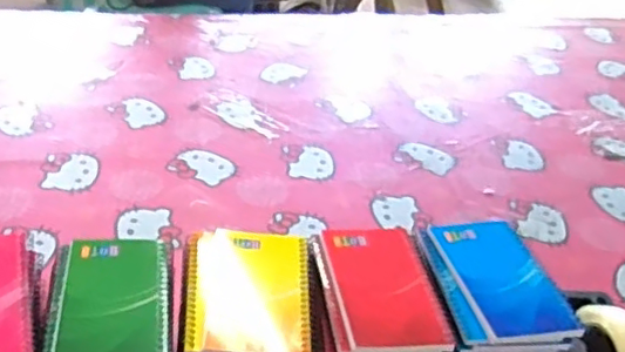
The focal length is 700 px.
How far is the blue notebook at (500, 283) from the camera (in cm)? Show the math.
Endpoints: (421, 232), (579, 333)
Actual span: about 16.3 cm
Apparent span = sqrt((579 - 421)^2 + (333 - 232)^2) = 188 px
Depth = focal length * actual span / apparent span = 700 * 16.3 / 188 = 60.7 cm
